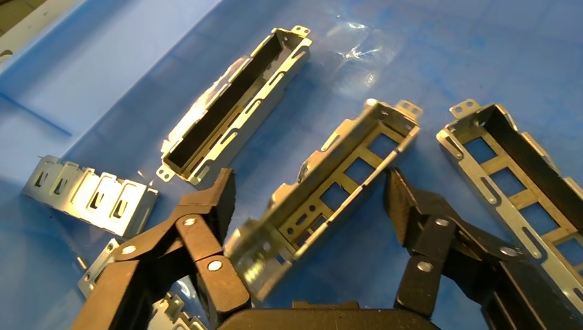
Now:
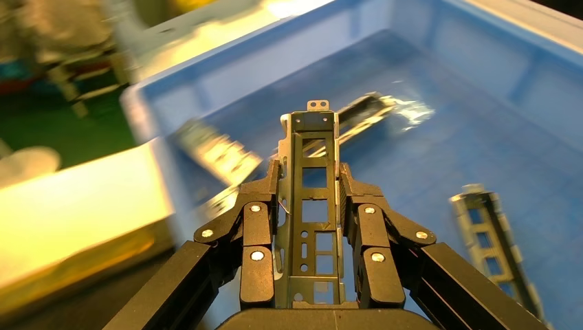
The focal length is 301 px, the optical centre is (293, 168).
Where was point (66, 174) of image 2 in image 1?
out of view
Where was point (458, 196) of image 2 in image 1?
[446, 129]
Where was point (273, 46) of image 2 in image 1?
[121, 18]
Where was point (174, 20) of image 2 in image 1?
[11, 38]
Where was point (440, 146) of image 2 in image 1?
[394, 69]
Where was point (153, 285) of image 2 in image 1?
on the gripper
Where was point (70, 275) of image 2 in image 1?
out of view
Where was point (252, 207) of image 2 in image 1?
on the gripper
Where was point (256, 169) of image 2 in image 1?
[142, 201]
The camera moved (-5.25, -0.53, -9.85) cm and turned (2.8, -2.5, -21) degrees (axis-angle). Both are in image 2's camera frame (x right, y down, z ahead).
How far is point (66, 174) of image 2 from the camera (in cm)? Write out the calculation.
In image 1: out of view, so can't triangulate
Depth ≈ 60.2 cm
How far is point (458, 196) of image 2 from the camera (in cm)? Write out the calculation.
In image 1: (446, 129)
Lens distortion: small
With the camera's turn undone = (446, 129) rotated by (-2.8, 2.5, 21) degrees = (464, 204)
Parallax in y = 204 − 196 = 8 px, too small to triangulate
Depth ≈ 26.7 cm
